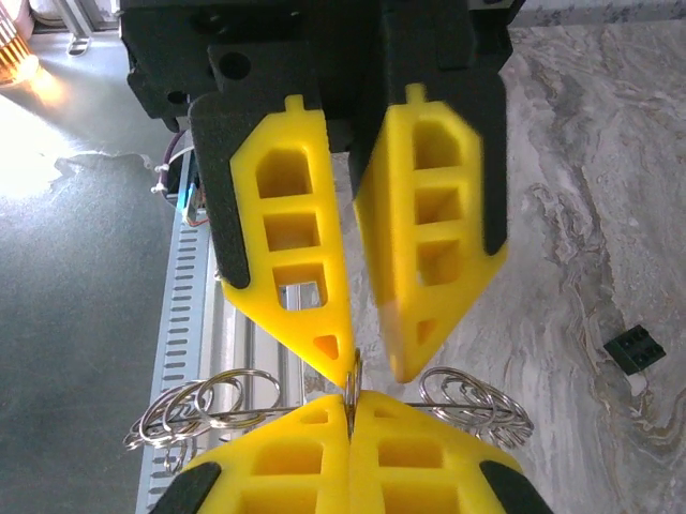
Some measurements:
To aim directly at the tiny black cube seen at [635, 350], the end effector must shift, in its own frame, down.
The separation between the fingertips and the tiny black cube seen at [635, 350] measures 371 mm.
